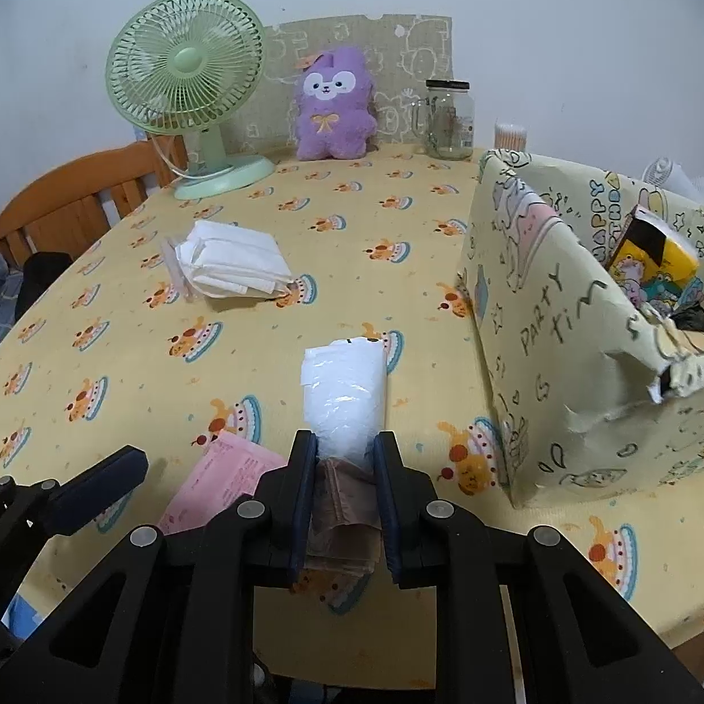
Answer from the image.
- the white plastic pack near (342, 379) physical width: 3.1 centimetres
- farther item, the white plastic pack near (342, 379) vs the white cloth near (222, 258): the white cloth
- the white cloth near (222, 258)–the white plastic pack near (342, 379) distance: 12.9 centimetres
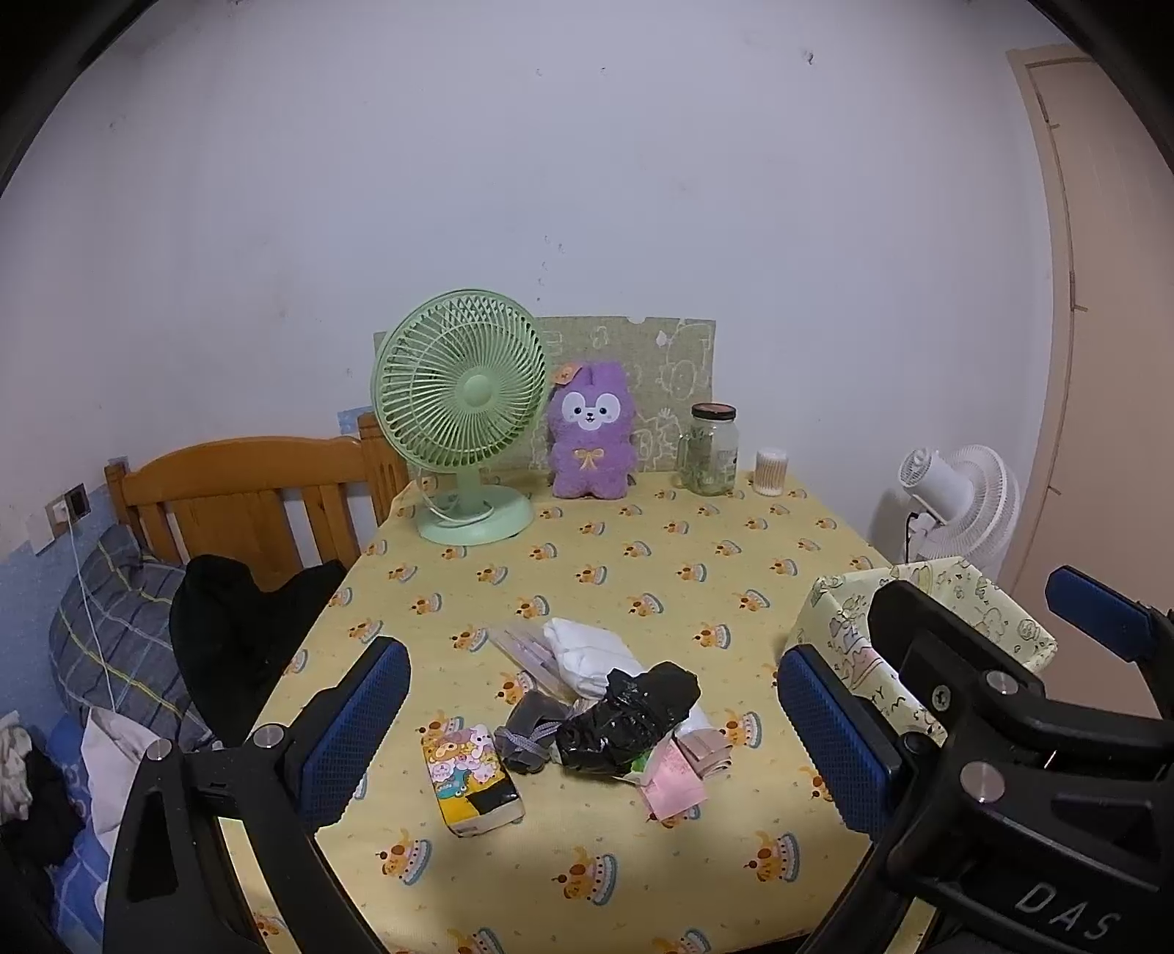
- the purple plush toy physical width: 12.6 centimetres
- farther item, the wooden bed headboard vs the green desk fan: the wooden bed headboard
- the wooden bed headboard near (221, 488)–the green desk fan near (458, 379) distance: 72.3 centimetres
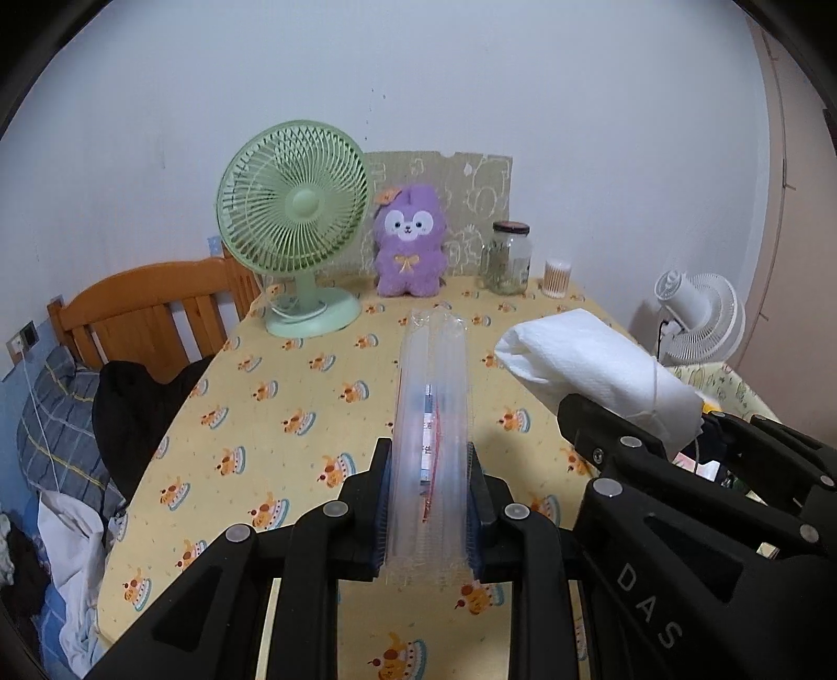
- farther item, the green desk fan vs the purple plush toy: the purple plush toy
- the purple plush toy near (411, 225)–the dark lid near (510, 227) distance: 18.3 centimetres
